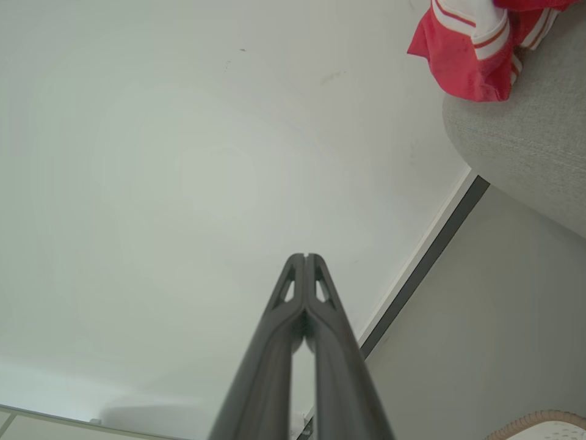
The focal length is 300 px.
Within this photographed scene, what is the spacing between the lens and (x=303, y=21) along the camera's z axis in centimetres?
52.9

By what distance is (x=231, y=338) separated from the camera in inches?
32.79

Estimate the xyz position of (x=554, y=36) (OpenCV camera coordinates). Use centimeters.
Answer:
(18.5, -13.1, 20.1)

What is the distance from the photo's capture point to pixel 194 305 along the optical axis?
77.8 centimetres

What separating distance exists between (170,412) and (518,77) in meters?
1.226

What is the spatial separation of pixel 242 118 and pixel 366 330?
2.129ft

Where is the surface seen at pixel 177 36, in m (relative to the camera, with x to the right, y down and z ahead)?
(-0.197, -0.312, 0.535)

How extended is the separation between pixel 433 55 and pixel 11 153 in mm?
760

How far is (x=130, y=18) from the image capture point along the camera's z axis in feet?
1.708

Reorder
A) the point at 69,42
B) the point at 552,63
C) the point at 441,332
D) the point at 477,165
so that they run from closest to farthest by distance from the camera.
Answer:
the point at 552,63 → the point at 477,165 → the point at 69,42 → the point at 441,332

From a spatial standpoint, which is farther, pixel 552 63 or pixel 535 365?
pixel 535 365

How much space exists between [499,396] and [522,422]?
0.207 m

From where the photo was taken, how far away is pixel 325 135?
60.9 centimetres

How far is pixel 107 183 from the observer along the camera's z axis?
2.093 ft

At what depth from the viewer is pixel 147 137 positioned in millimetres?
602

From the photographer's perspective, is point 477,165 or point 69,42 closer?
point 477,165

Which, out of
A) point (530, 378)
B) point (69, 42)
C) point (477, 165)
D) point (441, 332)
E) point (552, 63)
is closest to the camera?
point (552, 63)

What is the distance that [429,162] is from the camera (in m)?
0.639

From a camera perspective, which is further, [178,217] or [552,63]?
[178,217]

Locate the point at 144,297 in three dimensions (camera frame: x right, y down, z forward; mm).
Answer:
(-383, 202, 766)

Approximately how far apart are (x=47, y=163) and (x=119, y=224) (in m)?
0.176

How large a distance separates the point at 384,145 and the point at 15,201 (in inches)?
31.11

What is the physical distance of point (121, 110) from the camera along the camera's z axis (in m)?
0.581
